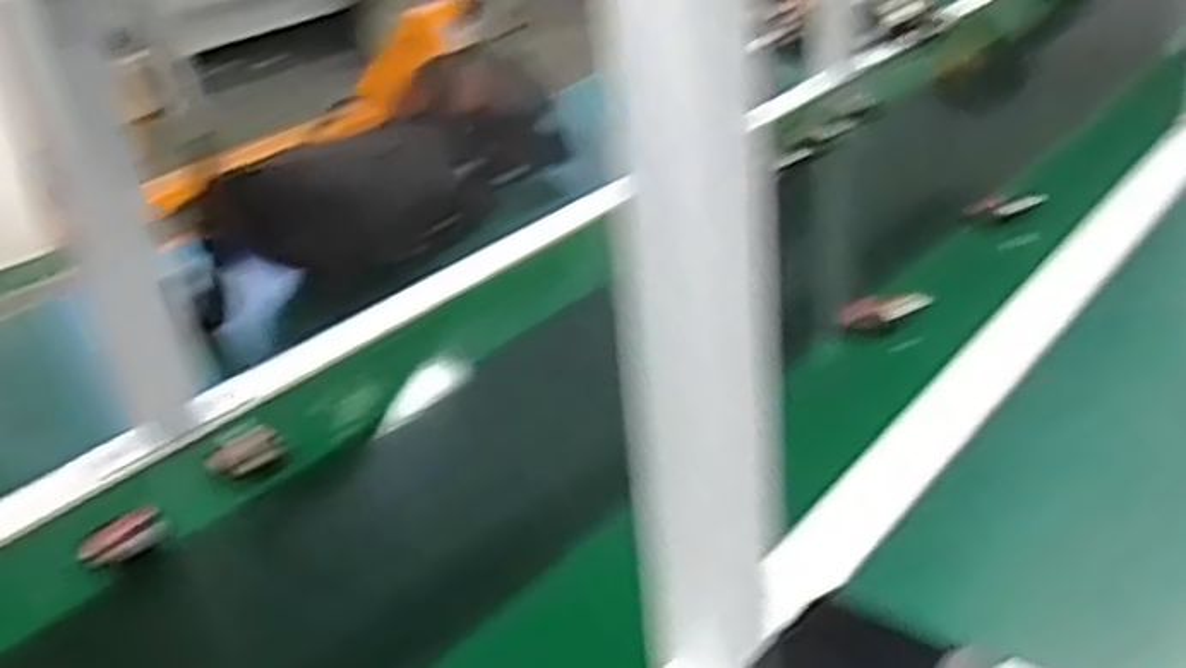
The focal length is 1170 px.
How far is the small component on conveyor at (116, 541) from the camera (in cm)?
67.6
